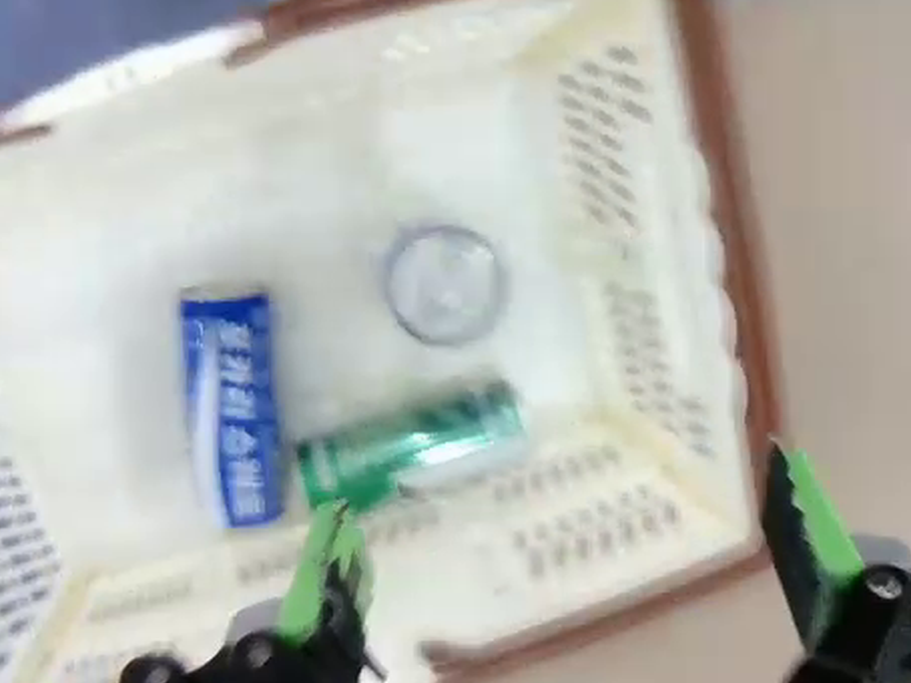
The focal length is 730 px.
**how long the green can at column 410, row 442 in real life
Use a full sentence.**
Measured end to end, the green can at column 410, row 442 is approximately 12.7 cm.

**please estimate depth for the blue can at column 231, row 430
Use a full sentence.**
From the viewpoint of this photo, the blue can at column 231, row 430 is 36.7 cm away.

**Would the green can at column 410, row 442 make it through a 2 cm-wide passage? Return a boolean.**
False

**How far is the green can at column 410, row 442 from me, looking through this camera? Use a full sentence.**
Looking through the camera, the green can at column 410, row 442 is about 39.5 cm away.

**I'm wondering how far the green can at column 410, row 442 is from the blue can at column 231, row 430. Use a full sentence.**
The Euclidean distance from the blue can at column 231, row 430 to the green can at column 410, row 442 measures 9.9 cm.

